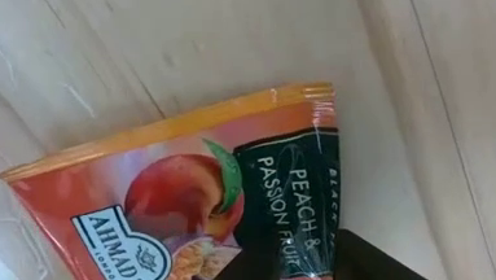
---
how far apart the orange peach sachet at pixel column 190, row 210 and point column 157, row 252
Around 15 mm.
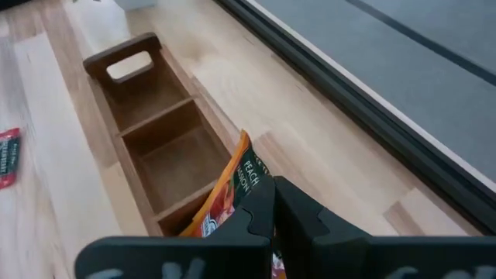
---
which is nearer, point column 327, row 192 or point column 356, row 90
Point column 327, row 192.
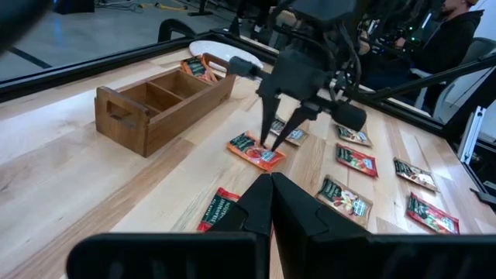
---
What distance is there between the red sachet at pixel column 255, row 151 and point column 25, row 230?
Around 266 mm.
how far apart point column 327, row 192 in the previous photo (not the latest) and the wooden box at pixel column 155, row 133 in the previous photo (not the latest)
Around 152 mm.
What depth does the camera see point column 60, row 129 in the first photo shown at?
Around 99 mm.
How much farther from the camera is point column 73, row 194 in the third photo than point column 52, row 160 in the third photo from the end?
140 mm.
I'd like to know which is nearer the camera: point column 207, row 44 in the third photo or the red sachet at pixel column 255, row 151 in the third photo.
The red sachet at pixel column 255, row 151 in the third photo.
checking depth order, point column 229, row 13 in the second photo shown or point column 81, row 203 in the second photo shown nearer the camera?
Point column 81, row 203 in the second photo shown.
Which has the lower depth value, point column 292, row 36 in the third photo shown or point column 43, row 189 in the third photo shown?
Point column 43, row 189 in the third photo shown.
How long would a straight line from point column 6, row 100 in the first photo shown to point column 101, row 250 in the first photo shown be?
Around 41 mm.
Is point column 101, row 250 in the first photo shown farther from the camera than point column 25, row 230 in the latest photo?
No.
